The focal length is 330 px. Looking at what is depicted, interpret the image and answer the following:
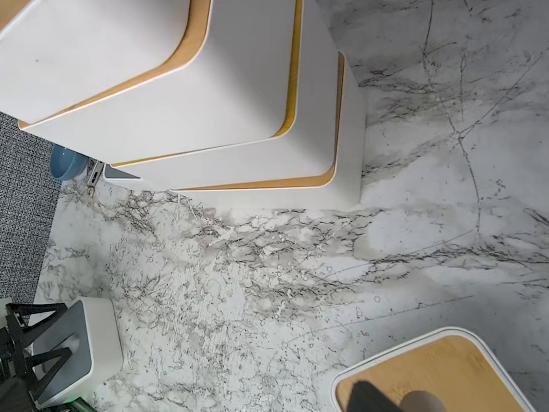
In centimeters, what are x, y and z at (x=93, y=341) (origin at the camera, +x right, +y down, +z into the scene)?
(-28.6, 20.2, 47.1)

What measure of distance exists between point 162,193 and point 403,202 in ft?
1.187

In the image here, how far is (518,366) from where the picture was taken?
0.323 m

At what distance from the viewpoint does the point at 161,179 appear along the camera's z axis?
36.1cm

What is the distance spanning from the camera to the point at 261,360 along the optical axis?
411mm

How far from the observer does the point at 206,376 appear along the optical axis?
0.437 meters

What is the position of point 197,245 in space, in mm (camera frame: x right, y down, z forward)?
(-119, 55, 493)

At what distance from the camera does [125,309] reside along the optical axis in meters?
0.529

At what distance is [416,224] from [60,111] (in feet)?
1.116

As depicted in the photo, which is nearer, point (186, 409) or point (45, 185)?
point (186, 409)

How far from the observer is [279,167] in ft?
0.995

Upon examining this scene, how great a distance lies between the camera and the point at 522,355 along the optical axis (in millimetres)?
325

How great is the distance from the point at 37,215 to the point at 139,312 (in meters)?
0.452

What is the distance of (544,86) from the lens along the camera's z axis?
363 mm

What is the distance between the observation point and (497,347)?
0.331 metres

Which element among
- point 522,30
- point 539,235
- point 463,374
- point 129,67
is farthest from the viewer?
point 522,30

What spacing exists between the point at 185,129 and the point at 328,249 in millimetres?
236

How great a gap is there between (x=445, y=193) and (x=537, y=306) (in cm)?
10.8

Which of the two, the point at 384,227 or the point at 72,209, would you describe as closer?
the point at 384,227

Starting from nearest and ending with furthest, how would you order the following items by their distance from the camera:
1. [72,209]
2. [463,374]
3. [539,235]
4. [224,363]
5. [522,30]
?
[463,374] → [539,235] → [522,30] → [224,363] → [72,209]

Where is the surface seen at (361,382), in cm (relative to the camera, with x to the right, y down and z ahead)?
(2.2, 4.6, 10.0)

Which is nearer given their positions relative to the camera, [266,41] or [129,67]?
[129,67]

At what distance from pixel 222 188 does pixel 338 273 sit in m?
0.156
